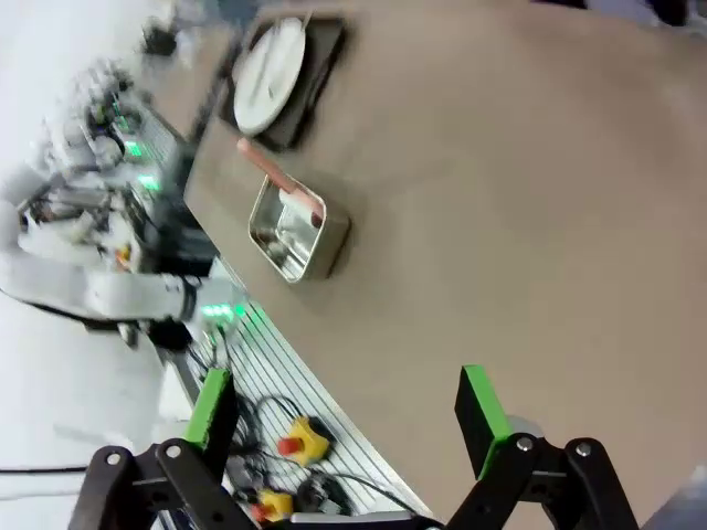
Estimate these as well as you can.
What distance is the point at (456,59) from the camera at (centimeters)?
About 45.1 centimeters from the camera.

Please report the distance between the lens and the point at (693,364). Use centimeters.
About 25.0 centimeters from the camera.

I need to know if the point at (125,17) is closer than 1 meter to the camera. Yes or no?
no

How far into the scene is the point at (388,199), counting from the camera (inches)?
The camera is 20.4 inches from the point at (388,199).

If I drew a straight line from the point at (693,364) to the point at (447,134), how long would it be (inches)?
My estimate is 14.6 inches.

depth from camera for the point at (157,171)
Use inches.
Close to 75.6 inches.

